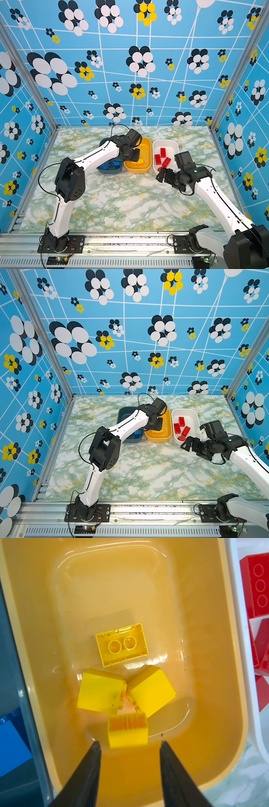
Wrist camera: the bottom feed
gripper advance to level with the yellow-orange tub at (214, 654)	7.0 centimetres
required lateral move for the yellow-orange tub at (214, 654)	right
